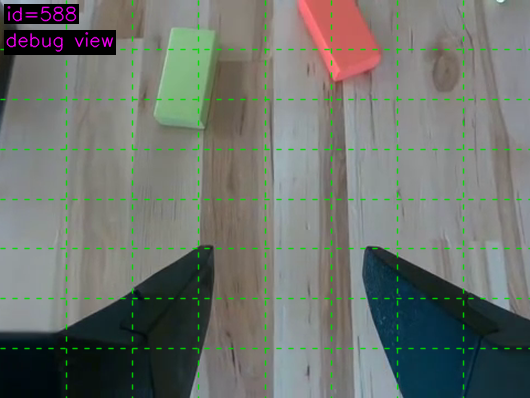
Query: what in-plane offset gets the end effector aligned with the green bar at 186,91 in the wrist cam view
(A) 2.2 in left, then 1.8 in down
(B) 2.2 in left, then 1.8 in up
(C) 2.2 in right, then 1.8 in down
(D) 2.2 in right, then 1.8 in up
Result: (B)
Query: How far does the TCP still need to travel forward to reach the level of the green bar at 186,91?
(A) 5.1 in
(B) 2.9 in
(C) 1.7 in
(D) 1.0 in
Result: (A)
